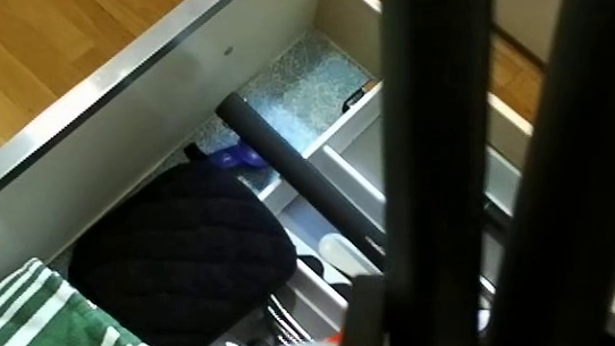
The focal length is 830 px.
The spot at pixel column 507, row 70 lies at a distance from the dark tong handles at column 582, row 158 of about 148.2 centimeters.
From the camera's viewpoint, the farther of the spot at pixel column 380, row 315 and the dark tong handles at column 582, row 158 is the spot at pixel column 380, row 315.
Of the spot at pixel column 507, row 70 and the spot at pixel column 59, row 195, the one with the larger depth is the spot at pixel column 507, row 70.
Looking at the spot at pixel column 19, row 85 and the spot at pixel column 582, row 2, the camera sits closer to the spot at pixel column 582, row 2.
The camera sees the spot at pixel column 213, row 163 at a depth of 81.4 centimeters.
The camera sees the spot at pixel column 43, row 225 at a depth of 71.6 centimeters.
